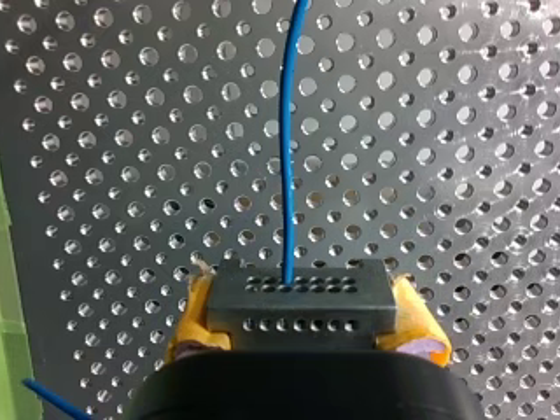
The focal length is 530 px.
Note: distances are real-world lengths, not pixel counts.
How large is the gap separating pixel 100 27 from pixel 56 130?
6.0 cm

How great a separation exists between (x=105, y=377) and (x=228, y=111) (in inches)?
7.20

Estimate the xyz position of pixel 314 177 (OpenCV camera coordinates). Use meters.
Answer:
(0.019, -0.018, 0.285)

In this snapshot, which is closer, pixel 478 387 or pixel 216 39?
pixel 216 39

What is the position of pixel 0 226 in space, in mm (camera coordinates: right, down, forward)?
(-159, 10, 305)

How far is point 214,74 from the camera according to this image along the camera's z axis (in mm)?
277

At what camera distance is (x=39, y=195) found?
0.298 metres

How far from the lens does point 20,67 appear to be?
280 millimetres

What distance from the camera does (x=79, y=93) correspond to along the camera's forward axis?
28.1 centimetres

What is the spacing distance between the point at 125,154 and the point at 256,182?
0.237 feet

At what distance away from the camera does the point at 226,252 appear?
302 millimetres

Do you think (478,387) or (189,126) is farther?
(478,387)

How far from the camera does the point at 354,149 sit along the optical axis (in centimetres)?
28.0

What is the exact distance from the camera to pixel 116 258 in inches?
12.05

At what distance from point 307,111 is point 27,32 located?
0.148m

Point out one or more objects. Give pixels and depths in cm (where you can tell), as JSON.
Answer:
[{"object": "blue cable", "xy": [287, 175]}, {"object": "connector", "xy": [301, 303], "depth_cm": 11.4}, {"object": "perforated tabletop", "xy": [532, 175], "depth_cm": 27.8}]

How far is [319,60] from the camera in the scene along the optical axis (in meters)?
0.269

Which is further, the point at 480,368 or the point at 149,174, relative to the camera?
the point at 480,368
